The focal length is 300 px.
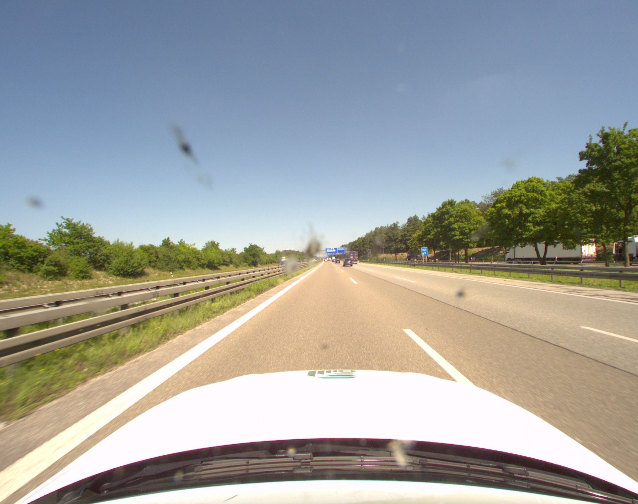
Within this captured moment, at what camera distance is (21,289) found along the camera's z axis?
2945 cm

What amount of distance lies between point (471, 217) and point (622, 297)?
134 feet

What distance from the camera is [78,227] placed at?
40225 mm

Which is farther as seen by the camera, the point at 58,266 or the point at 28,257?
the point at 58,266

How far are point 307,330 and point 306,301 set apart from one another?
4.49 meters

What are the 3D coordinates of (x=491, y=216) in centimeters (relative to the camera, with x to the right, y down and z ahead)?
(2048, -415, 3463)

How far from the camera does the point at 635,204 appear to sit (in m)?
23.7

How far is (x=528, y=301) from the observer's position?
9.43m

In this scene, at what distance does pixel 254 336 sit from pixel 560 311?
7.94m

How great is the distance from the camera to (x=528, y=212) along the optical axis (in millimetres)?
32535

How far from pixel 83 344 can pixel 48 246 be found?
1589 inches

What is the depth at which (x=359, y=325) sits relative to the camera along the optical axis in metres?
6.63

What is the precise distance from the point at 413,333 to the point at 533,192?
34584 millimetres

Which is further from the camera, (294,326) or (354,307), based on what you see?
(354,307)

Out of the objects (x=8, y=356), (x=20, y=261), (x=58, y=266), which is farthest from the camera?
(x=58, y=266)

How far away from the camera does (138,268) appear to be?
47294 millimetres

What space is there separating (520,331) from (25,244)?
45178 mm

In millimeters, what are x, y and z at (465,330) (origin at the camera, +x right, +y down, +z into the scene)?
(3000, 1582, 5951)

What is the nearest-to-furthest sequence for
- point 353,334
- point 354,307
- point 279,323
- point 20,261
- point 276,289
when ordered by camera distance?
point 353,334
point 279,323
point 354,307
point 276,289
point 20,261

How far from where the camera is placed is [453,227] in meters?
47.8

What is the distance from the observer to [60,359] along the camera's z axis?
3.98m

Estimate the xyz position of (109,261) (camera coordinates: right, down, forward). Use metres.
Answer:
(-30.37, 1.40, 44.18)

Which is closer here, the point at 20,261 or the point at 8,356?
the point at 8,356
